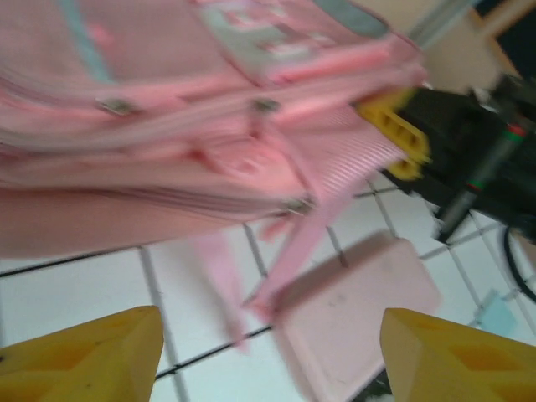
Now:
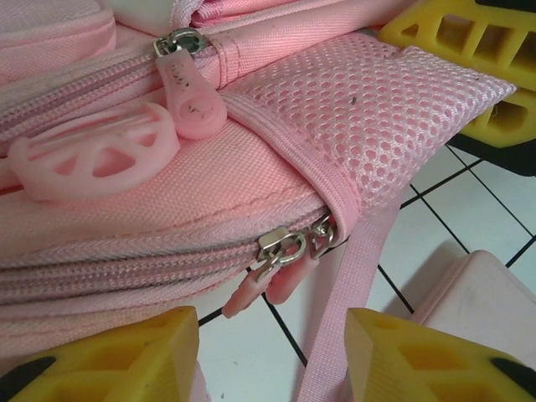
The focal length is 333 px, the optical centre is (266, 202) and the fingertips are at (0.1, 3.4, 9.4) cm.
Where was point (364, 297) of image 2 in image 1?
[310, 245]
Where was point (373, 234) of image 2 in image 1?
[329, 210]
